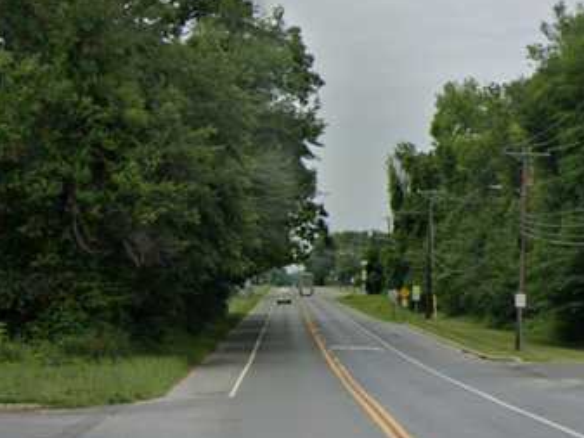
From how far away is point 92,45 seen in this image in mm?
43479

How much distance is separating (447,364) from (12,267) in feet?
53.7

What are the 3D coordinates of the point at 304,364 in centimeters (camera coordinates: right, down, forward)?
(43, 514, 4538)

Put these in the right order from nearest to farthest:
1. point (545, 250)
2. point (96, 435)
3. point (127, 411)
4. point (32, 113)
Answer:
point (96, 435) < point (127, 411) < point (32, 113) < point (545, 250)

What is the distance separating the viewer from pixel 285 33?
73.2 meters

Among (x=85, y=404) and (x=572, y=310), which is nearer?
(x=85, y=404)

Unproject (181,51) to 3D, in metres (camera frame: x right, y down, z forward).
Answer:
(-4.03, -6.11, 46.72)

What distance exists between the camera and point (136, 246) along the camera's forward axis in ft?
143

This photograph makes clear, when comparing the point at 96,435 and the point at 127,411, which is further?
the point at 127,411

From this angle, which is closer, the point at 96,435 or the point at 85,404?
the point at 96,435

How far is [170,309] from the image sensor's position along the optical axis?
5052cm

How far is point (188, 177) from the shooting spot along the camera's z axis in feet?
144

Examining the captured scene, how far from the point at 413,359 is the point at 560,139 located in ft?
96.9

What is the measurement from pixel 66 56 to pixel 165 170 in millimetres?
5005

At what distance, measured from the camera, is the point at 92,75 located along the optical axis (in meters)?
42.7

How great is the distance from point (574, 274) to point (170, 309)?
3121 centimetres

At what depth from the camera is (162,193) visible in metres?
41.0

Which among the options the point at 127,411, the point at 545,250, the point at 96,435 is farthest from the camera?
the point at 545,250

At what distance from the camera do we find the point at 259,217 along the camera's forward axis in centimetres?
4987

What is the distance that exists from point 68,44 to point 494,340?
35458mm

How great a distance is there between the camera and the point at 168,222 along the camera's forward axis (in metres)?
44.4

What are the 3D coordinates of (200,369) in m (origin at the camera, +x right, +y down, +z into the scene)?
(-3.08, 5.07, 43.35)

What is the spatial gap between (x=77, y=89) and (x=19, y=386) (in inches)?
586
